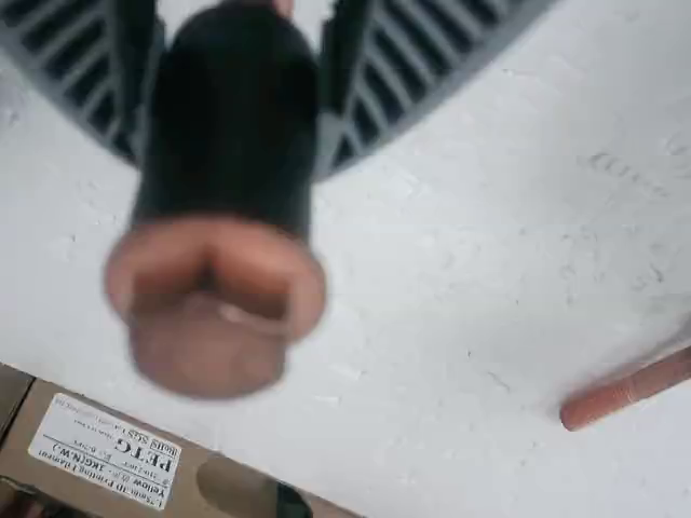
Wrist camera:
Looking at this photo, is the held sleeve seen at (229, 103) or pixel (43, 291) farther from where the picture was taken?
pixel (43, 291)
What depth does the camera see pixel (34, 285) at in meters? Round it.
0.33
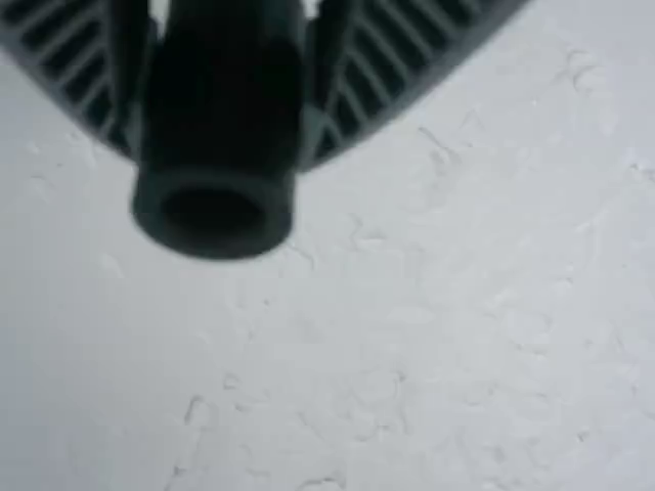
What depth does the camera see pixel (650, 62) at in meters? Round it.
0.18
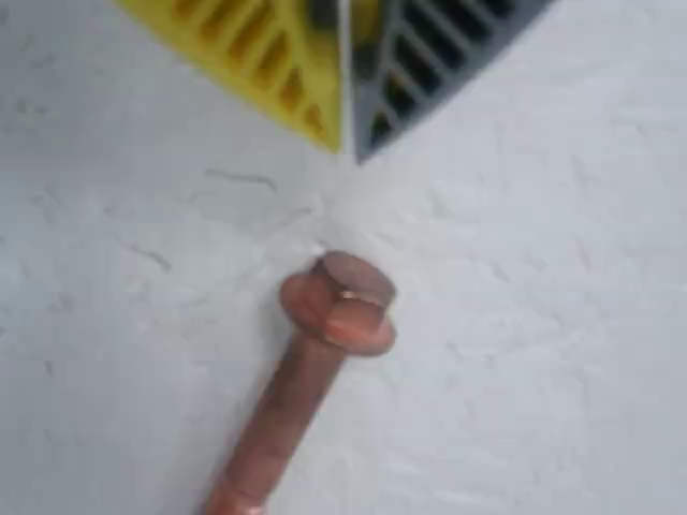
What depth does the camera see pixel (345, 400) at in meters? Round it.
0.16
